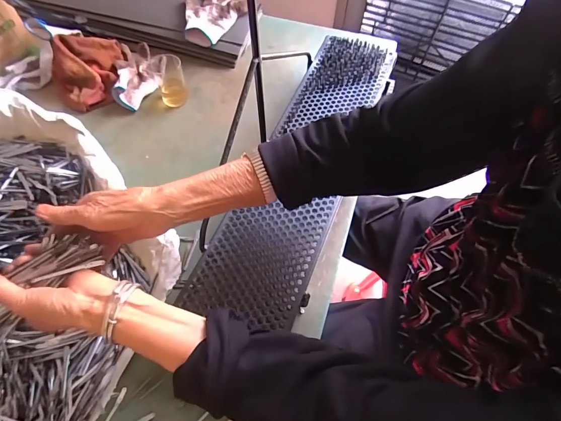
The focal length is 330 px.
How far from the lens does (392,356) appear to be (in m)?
0.49

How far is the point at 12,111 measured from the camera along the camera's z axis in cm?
57.2

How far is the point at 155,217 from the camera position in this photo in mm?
351

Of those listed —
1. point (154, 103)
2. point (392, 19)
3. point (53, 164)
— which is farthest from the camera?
point (392, 19)

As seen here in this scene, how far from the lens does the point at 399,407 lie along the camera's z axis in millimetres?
216

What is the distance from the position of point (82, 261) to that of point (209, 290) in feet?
0.48

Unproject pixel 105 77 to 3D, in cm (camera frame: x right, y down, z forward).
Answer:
(-36.2, -27.5, 69.2)

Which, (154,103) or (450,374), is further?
(154,103)

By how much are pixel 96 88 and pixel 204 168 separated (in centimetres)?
27.4

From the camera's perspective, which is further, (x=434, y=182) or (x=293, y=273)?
(x=293, y=273)

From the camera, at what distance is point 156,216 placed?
34.9 cm

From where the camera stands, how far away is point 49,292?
332 millimetres

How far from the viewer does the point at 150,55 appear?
2.448 feet

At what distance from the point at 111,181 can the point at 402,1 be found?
141.1 centimetres

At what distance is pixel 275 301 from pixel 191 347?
0.489ft

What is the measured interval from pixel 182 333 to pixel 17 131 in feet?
1.77

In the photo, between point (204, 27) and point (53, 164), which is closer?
point (53, 164)

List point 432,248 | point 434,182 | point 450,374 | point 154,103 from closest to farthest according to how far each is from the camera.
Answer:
1. point 434,182
2. point 450,374
3. point 432,248
4. point 154,103

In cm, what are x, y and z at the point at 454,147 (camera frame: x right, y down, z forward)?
(18.0, -6.5, 34.6)

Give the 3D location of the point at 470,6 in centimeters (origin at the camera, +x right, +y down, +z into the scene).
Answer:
(73.8, -79.5, 130.1)

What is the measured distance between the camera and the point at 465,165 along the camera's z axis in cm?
35.1

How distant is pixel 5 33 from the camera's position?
661mm

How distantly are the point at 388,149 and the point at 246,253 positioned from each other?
0.733 feet
